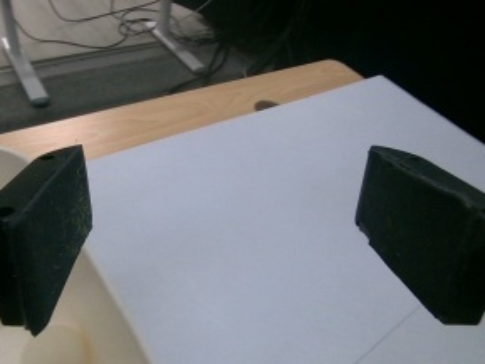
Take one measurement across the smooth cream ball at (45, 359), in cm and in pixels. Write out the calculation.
Actual size ≈ 4.6 cm
Edges: (22, 359), (88, 359)
Size in pixels = 88 - 22 = 66 px
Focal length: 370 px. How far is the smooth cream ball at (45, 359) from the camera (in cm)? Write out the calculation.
Depth = focal length * actual size / size in pixels = 370 * 4.6 / 66 = 25.8 cm
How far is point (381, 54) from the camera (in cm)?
139.3
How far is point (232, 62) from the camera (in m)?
2.049
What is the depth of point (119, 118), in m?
0.486
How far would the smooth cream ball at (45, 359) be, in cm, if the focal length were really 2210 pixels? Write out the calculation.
Depth = focal length * actual size / size in pixels = 2210 * 4.6 / 66 = 154.0 cm
